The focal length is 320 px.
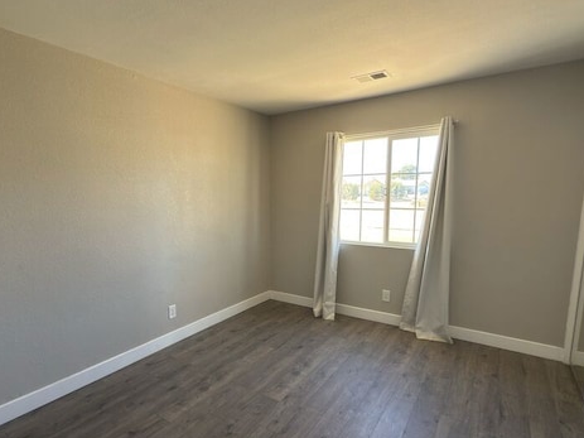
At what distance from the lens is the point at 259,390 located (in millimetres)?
2231

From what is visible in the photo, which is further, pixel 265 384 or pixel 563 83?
pixel 563 83

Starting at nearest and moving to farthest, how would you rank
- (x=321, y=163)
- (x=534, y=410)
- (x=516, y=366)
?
(x=534, y=410) → (x=516, y=366) → (x=321, y=163)

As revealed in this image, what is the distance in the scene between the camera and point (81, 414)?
1.89 metres

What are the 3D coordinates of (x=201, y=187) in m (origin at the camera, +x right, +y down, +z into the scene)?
(-0.92, -0.30, 3.19)

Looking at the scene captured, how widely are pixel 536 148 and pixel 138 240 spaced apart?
3.34 metres

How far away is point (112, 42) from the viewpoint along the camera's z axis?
80.6 inches

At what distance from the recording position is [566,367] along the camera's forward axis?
267cm

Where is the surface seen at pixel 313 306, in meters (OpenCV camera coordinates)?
(0.23, 1.04, 3.80)

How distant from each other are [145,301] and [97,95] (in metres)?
1.63

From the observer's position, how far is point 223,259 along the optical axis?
3.51 metres

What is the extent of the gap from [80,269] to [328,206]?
8.17 feet

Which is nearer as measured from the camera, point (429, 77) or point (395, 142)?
point (429, 77)

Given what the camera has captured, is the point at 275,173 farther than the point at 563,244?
Yes

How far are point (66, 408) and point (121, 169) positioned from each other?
1.71m

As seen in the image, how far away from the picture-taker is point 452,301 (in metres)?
3.18

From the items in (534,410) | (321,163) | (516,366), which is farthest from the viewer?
(321,163)

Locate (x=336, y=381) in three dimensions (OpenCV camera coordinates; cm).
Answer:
(32, 123, 239)

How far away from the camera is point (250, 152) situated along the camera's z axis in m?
3.84

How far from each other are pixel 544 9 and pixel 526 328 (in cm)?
237

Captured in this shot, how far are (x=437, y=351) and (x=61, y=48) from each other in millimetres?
3692

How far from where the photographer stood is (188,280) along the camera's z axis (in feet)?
10.1

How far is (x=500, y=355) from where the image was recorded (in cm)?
285
